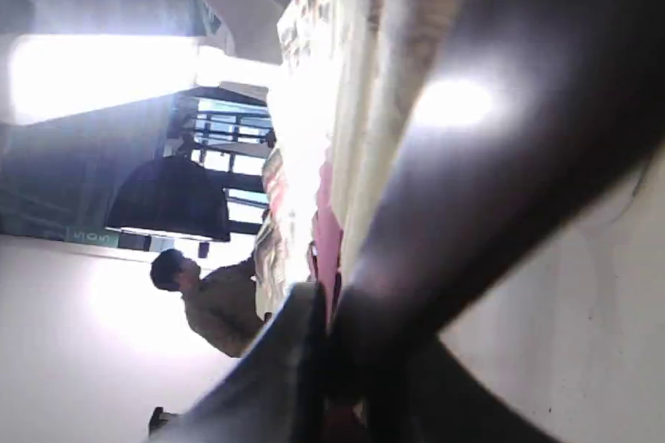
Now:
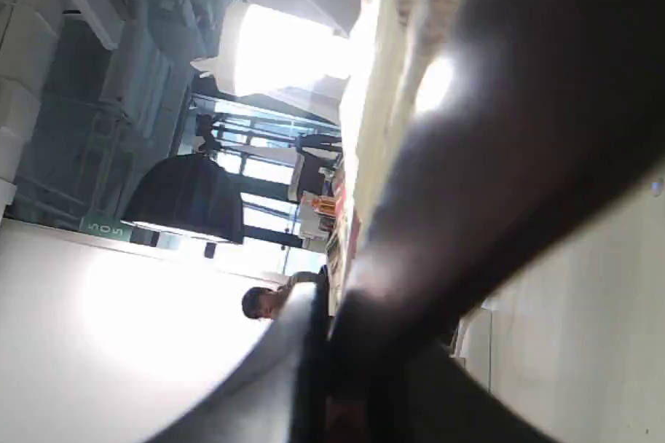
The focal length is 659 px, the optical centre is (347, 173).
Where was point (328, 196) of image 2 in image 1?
hidden
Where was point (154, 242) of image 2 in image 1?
[146, 247]
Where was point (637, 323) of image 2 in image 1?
[541, 303]
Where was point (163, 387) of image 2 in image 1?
[161, 389]
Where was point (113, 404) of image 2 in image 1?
[113, 409]
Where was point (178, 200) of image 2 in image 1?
[161, 202]
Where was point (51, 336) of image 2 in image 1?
[46, 347]
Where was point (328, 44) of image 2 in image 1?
[189, 55]
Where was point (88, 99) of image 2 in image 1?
hidden
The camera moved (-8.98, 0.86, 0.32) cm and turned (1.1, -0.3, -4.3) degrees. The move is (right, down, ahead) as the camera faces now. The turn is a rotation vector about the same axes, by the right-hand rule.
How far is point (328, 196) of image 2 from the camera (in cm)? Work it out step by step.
Match in image 1: hidden, so can't triangulate
Depth: about 352.6 cm
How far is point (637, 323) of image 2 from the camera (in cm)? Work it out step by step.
Match in image 1: (541, 303)
Lens distortion: small
Corrected for the turn = (541, 303) rotated by (-1.1, 0.3, 4.3) degrees = (535, 331)
Disparity in x = 535 - 637 = -102 px
Pixels from centre = 535 - 347 = 188 px
Depth = (focal length * move right - pixels from centre * move ahead) / disparity = (659 * (-8.98) - 188 * 0.32) / (-102) = (-5917.82 - 60.16) / (-102) = -5977.98 / (-102) = 58.6 cm
